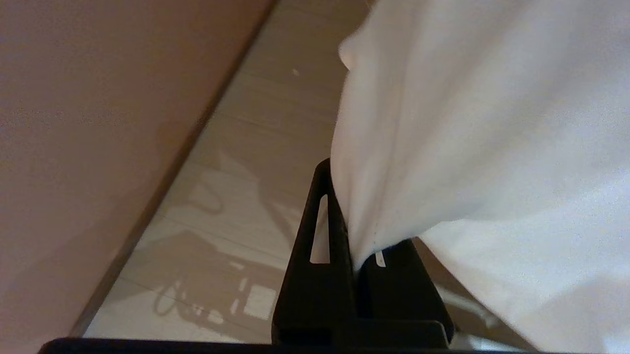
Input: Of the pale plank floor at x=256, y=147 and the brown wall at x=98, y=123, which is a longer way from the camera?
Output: The pale plank floor.
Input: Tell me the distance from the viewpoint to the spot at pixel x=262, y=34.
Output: 1203 millimeters.
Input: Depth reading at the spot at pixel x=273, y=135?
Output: 1043 millimeters.
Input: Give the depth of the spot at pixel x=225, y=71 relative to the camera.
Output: 1093 millimeters.
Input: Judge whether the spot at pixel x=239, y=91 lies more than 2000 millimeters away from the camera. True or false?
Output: False.
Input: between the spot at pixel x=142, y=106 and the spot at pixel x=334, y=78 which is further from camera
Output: The spot at pixel x=334, y=78.
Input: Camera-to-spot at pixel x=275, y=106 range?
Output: 1084 millimeters.
